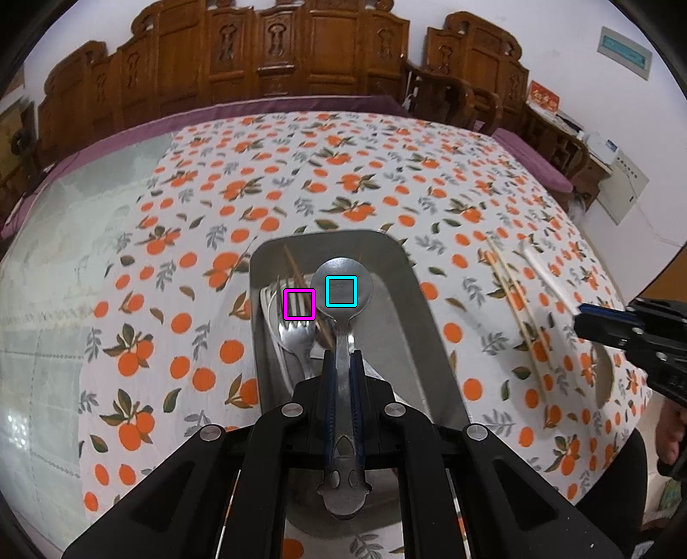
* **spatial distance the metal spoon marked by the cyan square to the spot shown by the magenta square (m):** 0.052
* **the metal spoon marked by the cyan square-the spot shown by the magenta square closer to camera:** metal spoon marked by the cyan square
